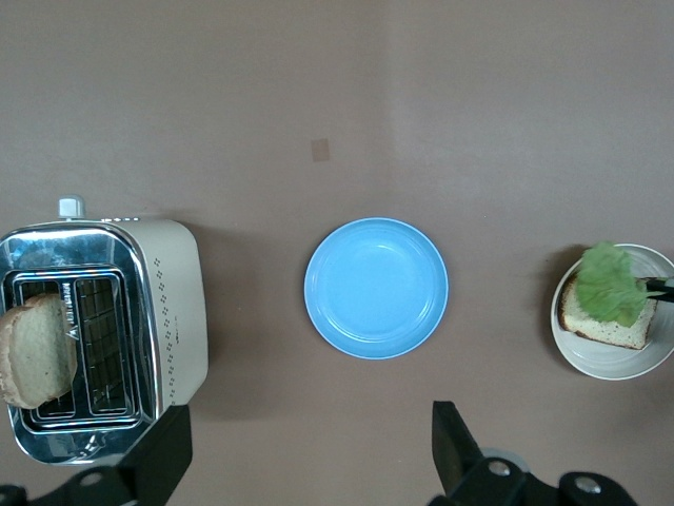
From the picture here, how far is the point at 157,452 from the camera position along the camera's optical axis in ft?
0.401

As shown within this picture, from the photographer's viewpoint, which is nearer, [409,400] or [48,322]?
[48,322]

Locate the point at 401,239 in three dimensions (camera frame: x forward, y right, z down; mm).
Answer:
(567, 85, -24)

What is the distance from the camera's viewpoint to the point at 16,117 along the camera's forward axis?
1.793ft

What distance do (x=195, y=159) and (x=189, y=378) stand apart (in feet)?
0.951

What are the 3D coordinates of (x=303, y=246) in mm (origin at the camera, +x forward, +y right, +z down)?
(577, -52, -16)

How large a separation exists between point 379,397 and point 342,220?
26.7 centimetres

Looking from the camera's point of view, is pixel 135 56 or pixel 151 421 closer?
pixel 151 421

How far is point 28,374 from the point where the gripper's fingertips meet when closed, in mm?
353

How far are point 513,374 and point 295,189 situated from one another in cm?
42.0

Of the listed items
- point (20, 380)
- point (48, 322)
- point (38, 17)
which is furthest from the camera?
point (38, 17)

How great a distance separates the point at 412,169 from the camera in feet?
1.862

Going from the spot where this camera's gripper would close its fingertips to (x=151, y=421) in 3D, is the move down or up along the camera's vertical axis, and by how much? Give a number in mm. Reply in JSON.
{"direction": "down", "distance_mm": 105}

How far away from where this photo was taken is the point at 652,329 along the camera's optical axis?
582 mm

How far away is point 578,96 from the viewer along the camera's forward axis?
562mm

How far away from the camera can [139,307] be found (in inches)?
15.80

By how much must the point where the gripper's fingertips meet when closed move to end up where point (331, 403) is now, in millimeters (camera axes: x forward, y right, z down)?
(439, -3, 153)

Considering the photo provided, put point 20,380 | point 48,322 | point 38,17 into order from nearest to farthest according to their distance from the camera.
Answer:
point 20,380 → point 48,322 → point 38,17

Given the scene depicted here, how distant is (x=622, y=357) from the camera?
591 millimetres

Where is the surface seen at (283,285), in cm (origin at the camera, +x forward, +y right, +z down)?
(58.2, -8.1, 3.9)

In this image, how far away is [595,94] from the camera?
562 mm

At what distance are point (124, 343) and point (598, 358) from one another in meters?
0.624

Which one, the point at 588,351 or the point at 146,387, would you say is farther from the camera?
the point at 588,351

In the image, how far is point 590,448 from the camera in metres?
0.620

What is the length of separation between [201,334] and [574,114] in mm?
595

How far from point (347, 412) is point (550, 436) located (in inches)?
12.33

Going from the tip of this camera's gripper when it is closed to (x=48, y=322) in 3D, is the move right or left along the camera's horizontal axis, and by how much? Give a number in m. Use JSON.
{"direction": "left", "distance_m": 0.274}
